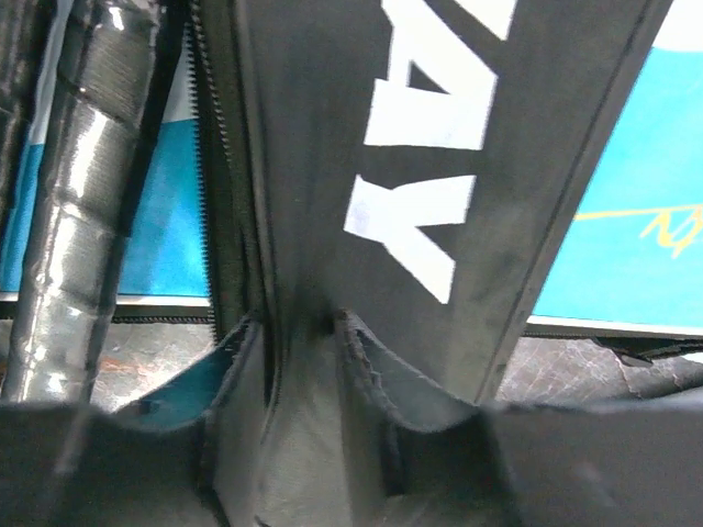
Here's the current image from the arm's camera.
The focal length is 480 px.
Depth-wise, point (483, 116) or point (457, 345): which comes first?

Point (483, 116)

What depth does the camera see point (526, 105) at, in centimetres? Say it as you would aloud.

Sixteen centimetres

Out of point (143, 320) and point (45, 463), which one is the farther away?

Point (143, 320)

Give me the depth of point (473, 109). Use centimetres. Say it as you would aloud.

Fifteen centimetres

Need depth of point (483, 181) from the camera. Use centimetres. Say it as you would aloud.

Sixteen centimetres

